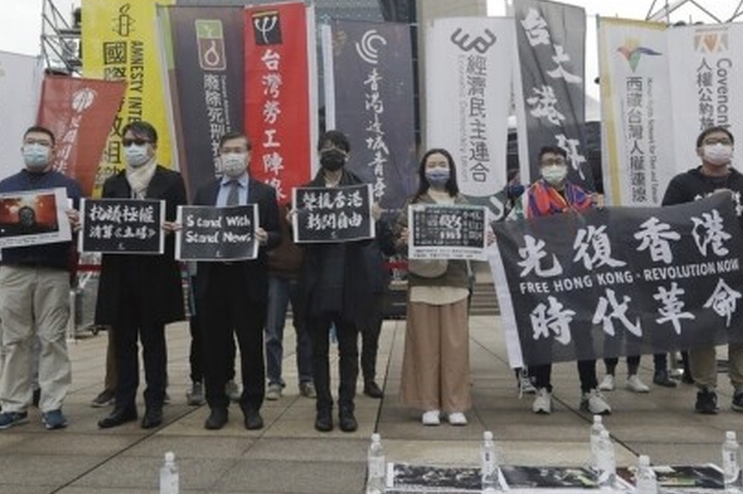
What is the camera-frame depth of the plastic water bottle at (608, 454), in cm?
344.5
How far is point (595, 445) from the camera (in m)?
3.569
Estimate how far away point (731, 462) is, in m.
3.435
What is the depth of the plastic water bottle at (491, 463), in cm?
349.2
